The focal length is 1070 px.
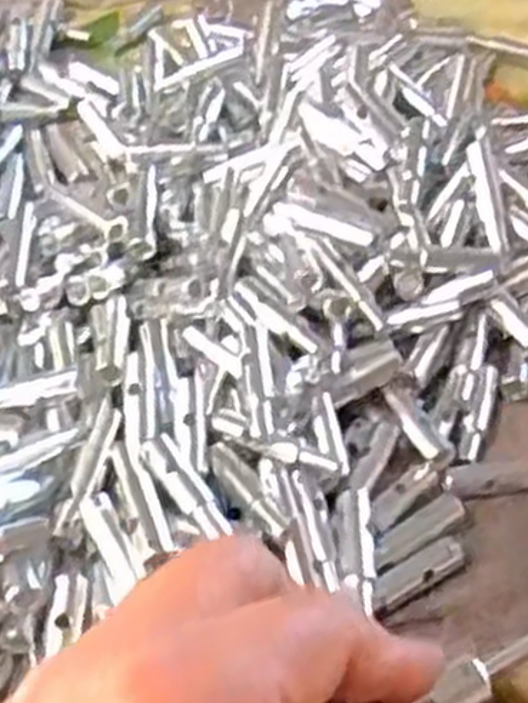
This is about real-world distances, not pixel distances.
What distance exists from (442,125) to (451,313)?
11.3cm

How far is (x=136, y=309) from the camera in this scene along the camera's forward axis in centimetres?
44.9

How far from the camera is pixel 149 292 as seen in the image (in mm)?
455

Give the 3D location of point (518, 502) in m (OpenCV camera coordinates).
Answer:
(0.099, 0.059, 0.413)

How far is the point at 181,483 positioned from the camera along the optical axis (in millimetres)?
367

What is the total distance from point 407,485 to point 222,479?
0.07 meters

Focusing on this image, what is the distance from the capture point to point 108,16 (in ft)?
2.07

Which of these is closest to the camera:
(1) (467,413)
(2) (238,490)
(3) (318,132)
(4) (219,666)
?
(4) (219,666)

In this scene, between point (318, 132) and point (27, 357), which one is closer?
point (27, 357)

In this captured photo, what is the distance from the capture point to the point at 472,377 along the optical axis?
1.426 ft

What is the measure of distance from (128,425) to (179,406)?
20 millimetres

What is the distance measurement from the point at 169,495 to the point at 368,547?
72mm

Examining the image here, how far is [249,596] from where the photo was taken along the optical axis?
229 millimetres

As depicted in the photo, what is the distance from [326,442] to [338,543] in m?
0.04

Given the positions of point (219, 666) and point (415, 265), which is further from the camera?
point (415, 265)

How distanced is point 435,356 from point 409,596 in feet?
0.36

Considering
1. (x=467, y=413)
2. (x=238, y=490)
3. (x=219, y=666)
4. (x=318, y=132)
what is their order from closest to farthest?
1. (x=219, y=666)
2. (x=238, y=490)
3. (x=467, y=413)
4. (x=318, y=132)

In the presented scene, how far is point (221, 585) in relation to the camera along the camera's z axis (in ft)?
0.74

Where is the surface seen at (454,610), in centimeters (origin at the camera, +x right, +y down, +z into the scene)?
(6.8, 9.3, 38.1)

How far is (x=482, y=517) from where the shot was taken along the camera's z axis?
407mm

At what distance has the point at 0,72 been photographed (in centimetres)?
58.2

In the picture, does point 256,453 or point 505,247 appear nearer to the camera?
point 256,453

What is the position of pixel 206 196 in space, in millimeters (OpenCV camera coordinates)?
(-26, -71, 489)
